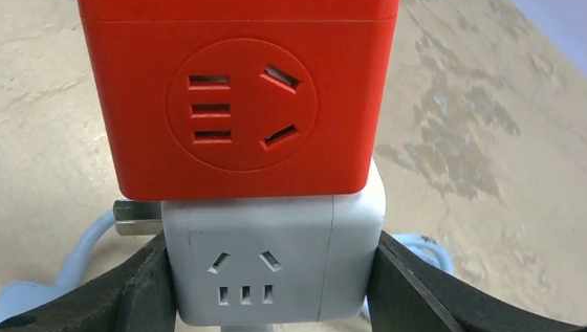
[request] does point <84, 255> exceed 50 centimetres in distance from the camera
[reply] no
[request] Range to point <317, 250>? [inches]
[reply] It's 4.5 inches away.
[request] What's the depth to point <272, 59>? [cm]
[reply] Its depth is about 8.6 centimetres.
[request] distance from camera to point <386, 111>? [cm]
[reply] Its depth is about 36.2 centimetres.
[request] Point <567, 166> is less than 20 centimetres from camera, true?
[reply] no
